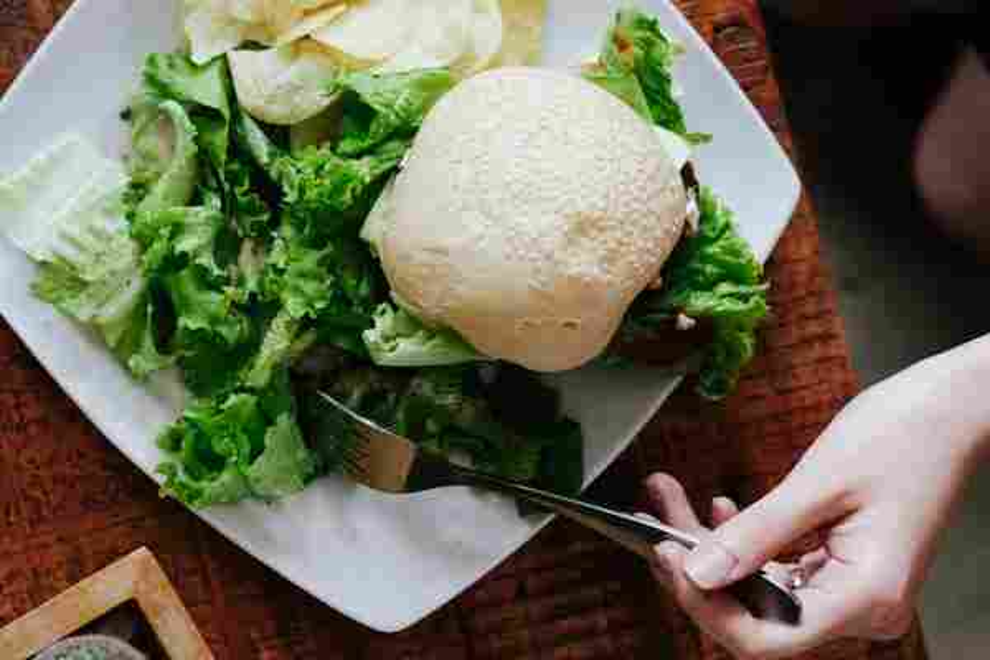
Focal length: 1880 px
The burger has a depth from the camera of 63.5 cm.
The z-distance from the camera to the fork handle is 66.5 cm.
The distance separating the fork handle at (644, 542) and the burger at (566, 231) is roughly 11.6 cm.
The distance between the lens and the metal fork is 66.7 cm.
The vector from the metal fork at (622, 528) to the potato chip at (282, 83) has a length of 20.1 cm.
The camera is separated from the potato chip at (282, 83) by 67.6 cm.
